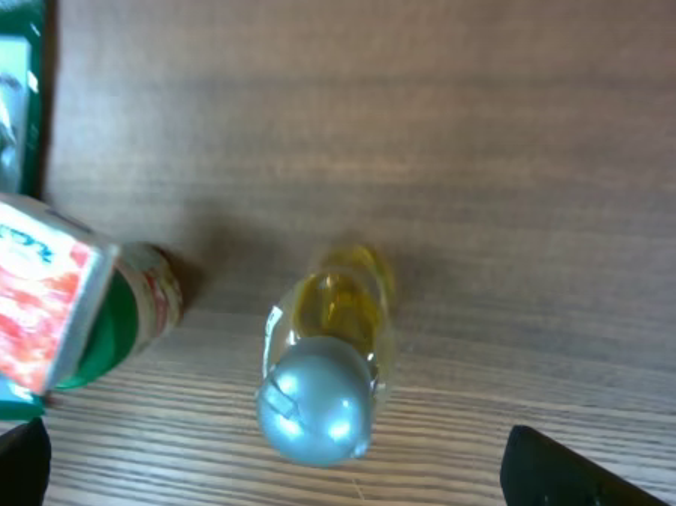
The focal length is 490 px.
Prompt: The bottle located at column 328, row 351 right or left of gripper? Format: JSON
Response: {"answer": "right"}

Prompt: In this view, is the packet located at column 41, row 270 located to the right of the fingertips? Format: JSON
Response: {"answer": false}

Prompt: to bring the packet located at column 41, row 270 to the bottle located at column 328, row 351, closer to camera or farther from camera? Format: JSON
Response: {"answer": "closer"}

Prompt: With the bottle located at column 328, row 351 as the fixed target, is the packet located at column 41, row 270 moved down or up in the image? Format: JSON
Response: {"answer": "down"}

